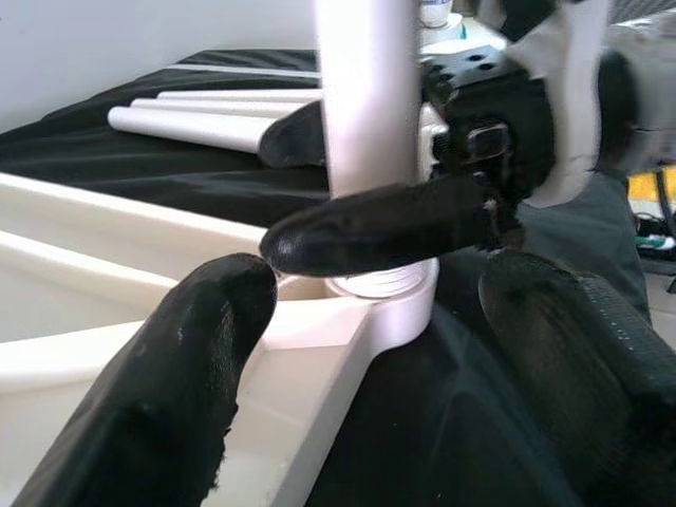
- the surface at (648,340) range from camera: 6.2 cm.
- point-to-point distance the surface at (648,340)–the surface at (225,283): 6.9 cm.
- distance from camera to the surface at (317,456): 16.1 cm.
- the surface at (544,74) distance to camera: 13.6 cm.
